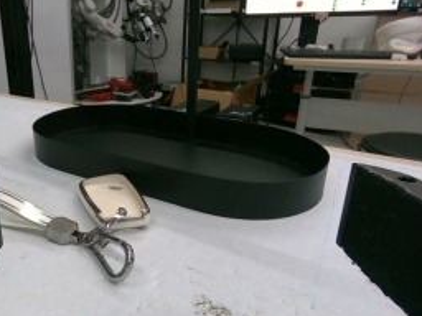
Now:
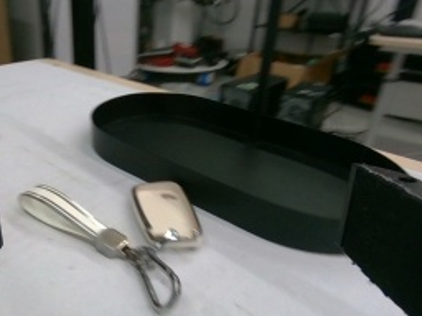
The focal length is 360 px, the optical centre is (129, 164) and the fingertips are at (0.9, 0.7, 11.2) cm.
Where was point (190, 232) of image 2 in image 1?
[139, 213]
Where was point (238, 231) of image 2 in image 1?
[183, 210]
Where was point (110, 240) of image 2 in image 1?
[60, 226]
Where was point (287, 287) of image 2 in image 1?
[233, 248]
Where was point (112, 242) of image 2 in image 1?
[63, 229]
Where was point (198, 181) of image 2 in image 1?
[144, 170]
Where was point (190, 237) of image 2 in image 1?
[139, 216]
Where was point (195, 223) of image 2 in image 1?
[143, 204]
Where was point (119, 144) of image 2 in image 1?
[64, 146]
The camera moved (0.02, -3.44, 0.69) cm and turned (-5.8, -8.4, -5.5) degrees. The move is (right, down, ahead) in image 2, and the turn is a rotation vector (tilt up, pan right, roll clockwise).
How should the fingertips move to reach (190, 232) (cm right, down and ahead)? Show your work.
In image 1: (139, 213)
Lens distortion: small
Corrected for the turn = (139, 213) rotated by (5.8, 8.4, 5.5) degrees = (189, 180)
Disparity in y = 180 - 232 = -52 px
Pixels from centre = 180 - 164 = 16 px
Depth = (focal length * move down - pixels from centre * move ahead) / disparity = (360 * (-3.44) - 16 * 0.69) / (-52) = (-1238.4 - 11.04) / (-52) = -1249.44 / (-52) = 24.0 cm
Right of the camera = (x - centre x) * depth / focal length = (190 - 129) * 24.0 / 360 = 4.1 cm
Down from the camera = (y - centre y) * depth / focal length = (232 - 164) * 24.0 / 360 = 4.5 cm
Offset = (right, down, depth) - fingertips = (4.1, 4.5, 24.0) - (0.9, 0.7, 11.2) = (3.2, 3.8, 12.8) cm
If I closed now, would that point be between the fingertips? no
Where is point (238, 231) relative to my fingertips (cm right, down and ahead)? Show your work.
In image 1: (183, 210)
Lens distortion: small
Corrected for the turn = (183, 210) rotated by (5.8, 8.4, 5.5) degrees = (235, 182)
Disparity in y = 182 - 231 = -49 px
Pixels from centre = 182 - 164 = 18 px
Depth = (focal length * move down - pixels from centre * move ahead) / disparity = (360 * (-3.44) - 18 * 0.69) / (-49) = (-1238.4 - 12.42) / (-49) = -1250.82 / (-49) = 25.5 cm
Right of the camera = (x - centre x) * depth / focal length = (238 - 129) * 25.5 / 360 = 7.7 cm
Down from the camera = (y - centre y) * depth / focal length = (231 - 164) * 25.5 / 360 = 4.7 cm
Offset = (right, down, depth) - fingertips = (7.7, 4.7, 25.5) - (0.9, 0.7, 11.2) = (6.8, 4.0, 14.3) cm
If I closed now, would that point be between the fingertips? no
